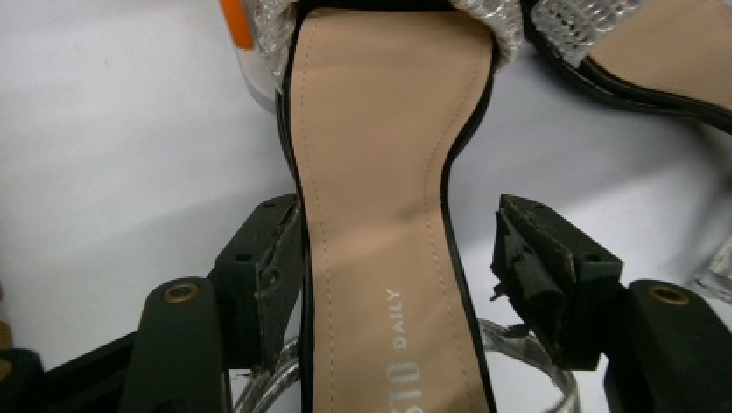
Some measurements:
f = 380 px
Between the point at (x=223, y=300) and the point at (x=592, y=39), the more distant from the lens is the point at (x=592, y=39).
The estimated depth of the point at (x=561, y=154) from the camera is 0.180m.
Measured from the camera, the point at (x=49, y=228) is 0.142m away.
In camera coordinates, the point at (x=685, y=56) has a depth of 0.168m.
